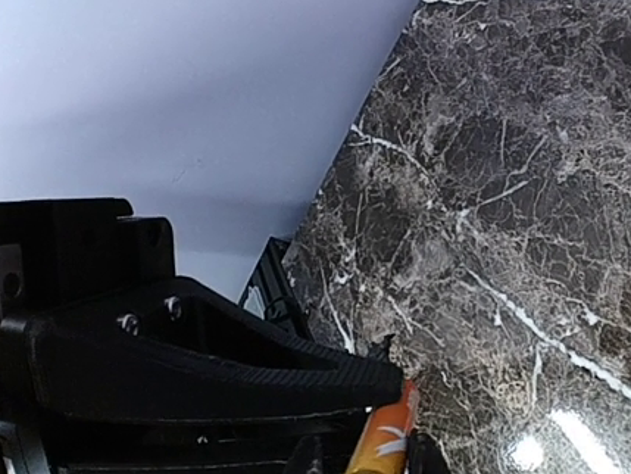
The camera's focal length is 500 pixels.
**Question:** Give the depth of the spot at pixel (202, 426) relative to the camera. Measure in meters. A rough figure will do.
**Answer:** 0.11 m

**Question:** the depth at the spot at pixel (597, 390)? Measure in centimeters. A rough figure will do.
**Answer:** 24 cm

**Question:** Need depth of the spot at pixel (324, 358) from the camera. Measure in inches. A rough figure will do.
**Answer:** 5 in

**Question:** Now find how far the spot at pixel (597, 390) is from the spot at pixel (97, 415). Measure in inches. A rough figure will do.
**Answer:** 10 in

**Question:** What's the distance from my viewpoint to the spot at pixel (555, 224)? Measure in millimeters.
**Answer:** 289 mm

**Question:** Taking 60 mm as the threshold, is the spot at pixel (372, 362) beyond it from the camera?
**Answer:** Yes

